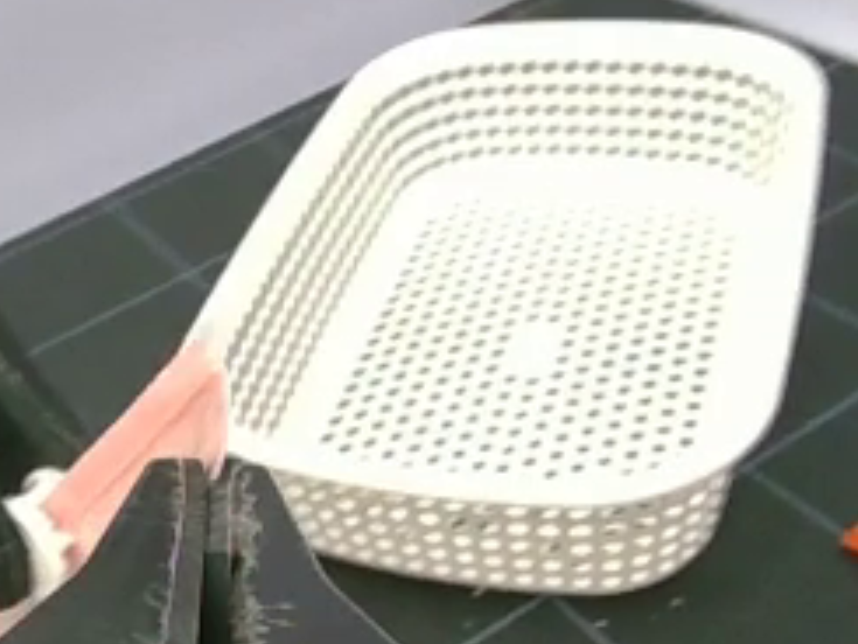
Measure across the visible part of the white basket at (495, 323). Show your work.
Actual span: about 24.3 cm
Edge pixels: (236, 253), (794, 337)
Span in pixels = sqrt((794 - 236)^2 + (337 - 253)^2) = 564 px
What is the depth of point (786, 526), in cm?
55.5
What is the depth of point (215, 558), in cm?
11.1
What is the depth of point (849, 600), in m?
0.520
